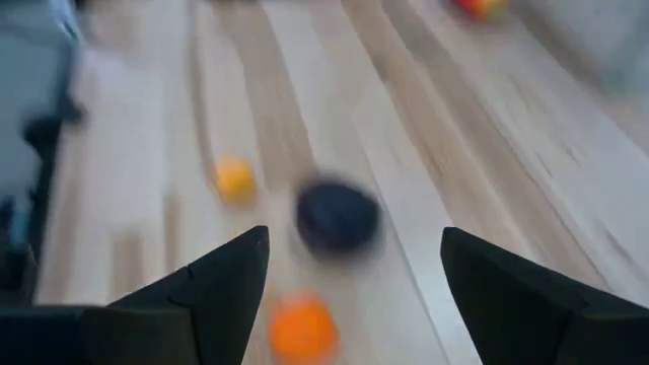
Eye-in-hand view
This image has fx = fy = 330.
Is 20 cm more than the distance from the fingertips to the orange ball @ (302, 331)?
yep
How much space is there between your fingertips and the wrinkled dark purple ball @ (337, 212)?
9.1 cm
